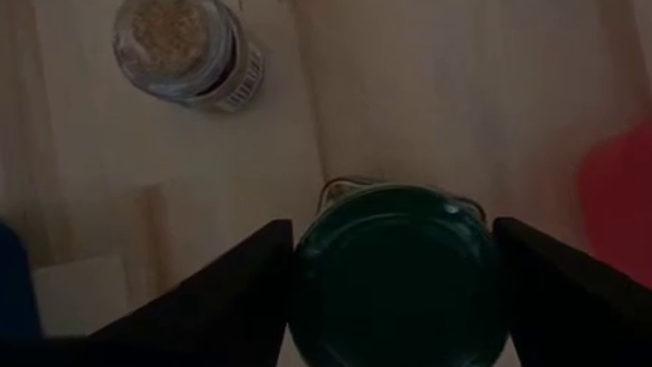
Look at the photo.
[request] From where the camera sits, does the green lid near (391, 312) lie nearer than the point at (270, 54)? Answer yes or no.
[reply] Yes
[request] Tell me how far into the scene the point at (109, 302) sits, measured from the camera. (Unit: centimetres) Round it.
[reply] Approx. 22 centimetres
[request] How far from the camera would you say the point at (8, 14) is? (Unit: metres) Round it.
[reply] Approx. 0.22 metres
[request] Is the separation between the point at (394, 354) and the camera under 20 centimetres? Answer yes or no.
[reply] Yes
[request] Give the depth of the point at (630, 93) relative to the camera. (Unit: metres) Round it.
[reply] Approx. 0.19 metres
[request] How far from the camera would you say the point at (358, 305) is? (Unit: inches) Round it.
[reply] Approx. 3 inches
